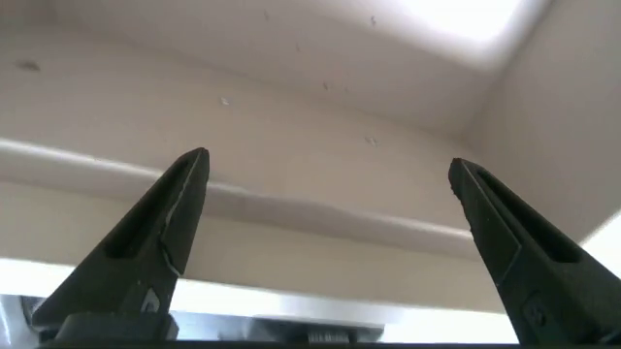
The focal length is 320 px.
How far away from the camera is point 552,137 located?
192 millimetres

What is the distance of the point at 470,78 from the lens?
239 millimetres

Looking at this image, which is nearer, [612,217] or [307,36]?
[612,217]

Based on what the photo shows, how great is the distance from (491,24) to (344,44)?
0.333 ft

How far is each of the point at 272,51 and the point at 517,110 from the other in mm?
177

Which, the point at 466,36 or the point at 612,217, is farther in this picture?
the point at 466,36

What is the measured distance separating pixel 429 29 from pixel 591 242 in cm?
15.9

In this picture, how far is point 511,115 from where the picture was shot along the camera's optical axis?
0.22 m

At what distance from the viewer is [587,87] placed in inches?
7.05

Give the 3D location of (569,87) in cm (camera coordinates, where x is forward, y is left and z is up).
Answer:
(18.9, -15.6, 5.2)

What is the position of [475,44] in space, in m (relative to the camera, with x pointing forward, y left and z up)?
(0.224, -0.118, 0.092)

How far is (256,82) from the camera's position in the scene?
8.96 inches

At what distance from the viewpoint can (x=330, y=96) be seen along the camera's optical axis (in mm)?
242

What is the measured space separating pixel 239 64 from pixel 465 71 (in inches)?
6.56

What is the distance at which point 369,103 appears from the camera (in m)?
0.25

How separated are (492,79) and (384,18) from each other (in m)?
0.10

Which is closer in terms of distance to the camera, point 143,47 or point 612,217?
point 612,217

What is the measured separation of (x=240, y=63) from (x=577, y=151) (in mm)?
217

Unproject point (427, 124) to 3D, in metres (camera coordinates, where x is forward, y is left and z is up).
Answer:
(0.260, -0.097, 0.040)

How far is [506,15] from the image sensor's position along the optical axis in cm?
21.4

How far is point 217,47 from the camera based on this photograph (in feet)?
0.72
